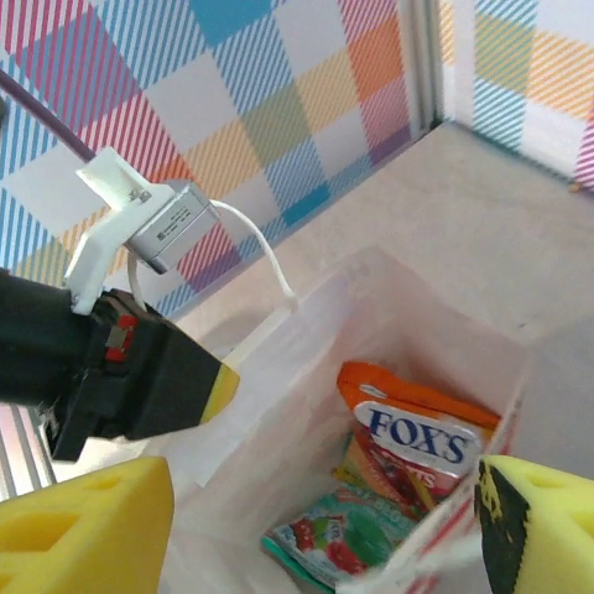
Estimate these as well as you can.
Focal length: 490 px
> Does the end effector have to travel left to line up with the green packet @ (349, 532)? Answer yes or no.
No
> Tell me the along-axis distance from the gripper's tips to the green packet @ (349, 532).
21.1 centimeters
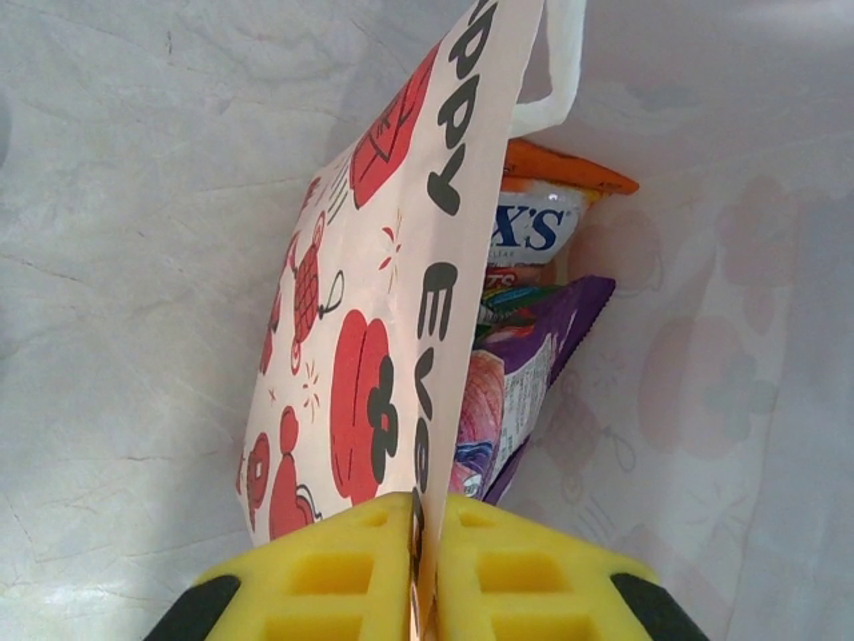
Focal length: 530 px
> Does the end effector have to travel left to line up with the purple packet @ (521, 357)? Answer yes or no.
No
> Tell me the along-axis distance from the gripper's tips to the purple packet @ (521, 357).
9.4 centimeters
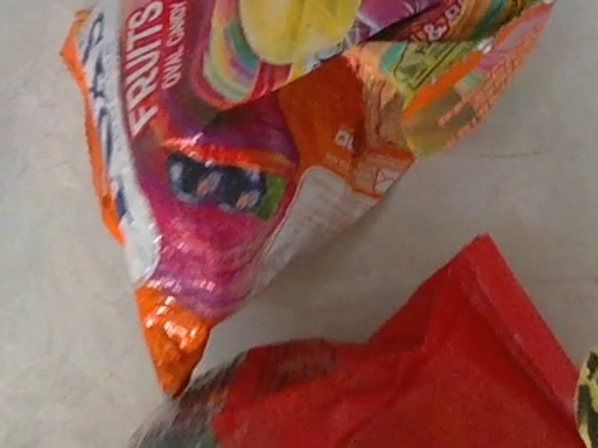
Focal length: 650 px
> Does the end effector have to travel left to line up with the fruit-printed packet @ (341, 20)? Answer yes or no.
No
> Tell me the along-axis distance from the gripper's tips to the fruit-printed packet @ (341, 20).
6.6 centimeters
